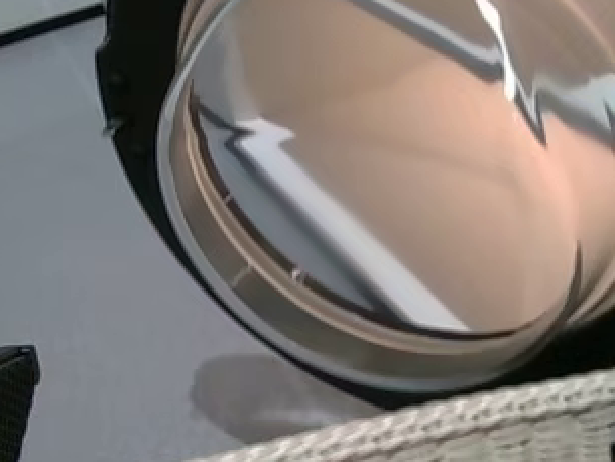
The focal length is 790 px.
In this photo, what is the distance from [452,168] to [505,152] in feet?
0.084

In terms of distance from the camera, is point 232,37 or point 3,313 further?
point 3,313

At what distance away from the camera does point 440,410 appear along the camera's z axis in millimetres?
350

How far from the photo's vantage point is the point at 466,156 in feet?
1.237

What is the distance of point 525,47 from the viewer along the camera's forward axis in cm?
35.0

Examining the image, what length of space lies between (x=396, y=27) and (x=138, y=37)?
0.583 feet

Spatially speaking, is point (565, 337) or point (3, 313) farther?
point (3, 313)

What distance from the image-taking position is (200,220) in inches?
17.73

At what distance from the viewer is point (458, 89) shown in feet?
1.200

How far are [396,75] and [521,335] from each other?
5.67 inches

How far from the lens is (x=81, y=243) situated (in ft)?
3.690

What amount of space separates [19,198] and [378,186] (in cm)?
96.2

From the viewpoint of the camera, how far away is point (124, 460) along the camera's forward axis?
79.8 centimetres

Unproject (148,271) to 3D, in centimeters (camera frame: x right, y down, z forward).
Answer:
(-21.4, 5.5, 105.9)

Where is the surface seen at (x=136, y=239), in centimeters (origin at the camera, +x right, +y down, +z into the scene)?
(-24.2, 1.2, 111.9)

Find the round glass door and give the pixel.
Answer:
(420, 140)

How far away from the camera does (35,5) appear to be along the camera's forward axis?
1749 mm
